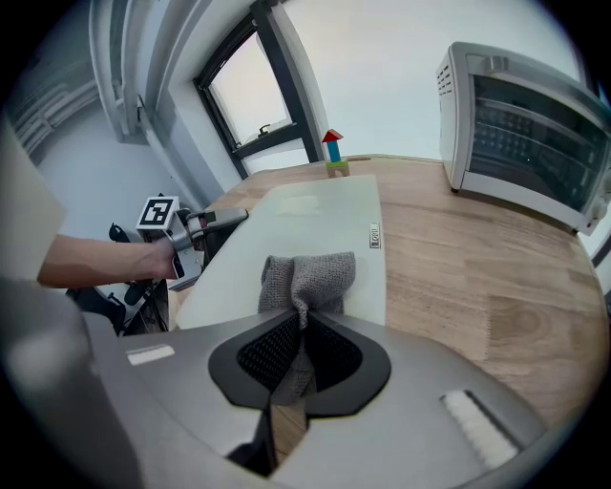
I want to know how far the cloth at x=308, y=276 is from the camera. (Unit: inches) -> 4.2 inches
In terms of distance to the camera, which is greater: pixel x=233, y=201 or pixel x=324, y=234? -> pixel x=233, y=201
Is pixel x=337, y=283 set back farther from the camera than pixel x=178, y=233? Answer yes or no. -> no
does pixel x=302, y=176 sit closer to the lens than pixel x=202, y=249 does
Answer yes or no. -> no
Distance from pixel x=202, y=249 to the cloth at x=308, y=276? (Unit: inches) -> 8.5 inches
What is the depth value of pixel x=289, y=141? (Unit: inches) -> 34.9 inches
